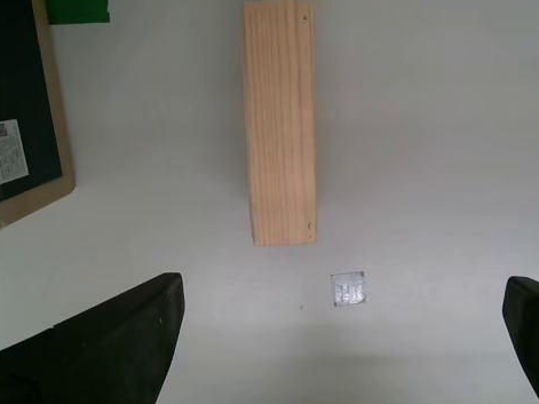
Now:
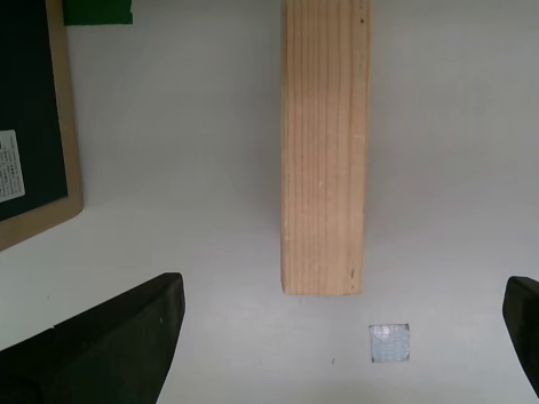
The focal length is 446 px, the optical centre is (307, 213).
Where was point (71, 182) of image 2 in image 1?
[64, 164]
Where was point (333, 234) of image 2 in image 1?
[291, 194]
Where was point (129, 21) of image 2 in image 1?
[107, 19]
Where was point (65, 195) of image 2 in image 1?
[60, 175]
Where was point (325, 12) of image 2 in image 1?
[275, 12]
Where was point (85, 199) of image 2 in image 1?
[76, 178]
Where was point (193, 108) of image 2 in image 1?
[169, 93]
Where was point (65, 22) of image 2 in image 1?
[50, 21]
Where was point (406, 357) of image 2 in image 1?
[364, 300]
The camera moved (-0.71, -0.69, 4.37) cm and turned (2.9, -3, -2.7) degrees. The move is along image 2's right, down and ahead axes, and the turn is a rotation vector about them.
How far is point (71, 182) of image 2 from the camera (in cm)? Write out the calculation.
In image 1: (64, 164)
Lens distortion: small
With the camera's turn undone = (64, 164) rotated by (-2.9, 3, 2.7) degrees = (96, 177)
Disparity in x = 96 - 71 = 25 px
Pixels from centre = 96 - 307 = -211 px
Depth = (focal length * move right - pixels from centre * move ahead) / disparity = (446 * (-0.71) - (-211) * 4.37) / 25 = (-316.66 - (-922.07)) / 25 = 605.41 / 25 = 24.2 cm
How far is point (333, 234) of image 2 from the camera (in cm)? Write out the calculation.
In image 1: (291, 194)
Lens distortion: small
With the camera's turn undone = (291, 194) rotated by (-2.9, 3, 2.7) degrees = (315, 216)
Disparity in x = 315 - 333 = -18 px
Pixels from centre = 315 - 307 = 8 px
Depth = (focal length * move right - pixels from centre * move ahead) / disparity = (446 * (-0.71) - 8 * 4.37) / (-18) = (-316.66 - 34.96) / (-18) = -351.62 / (-18) = 19.5 cm
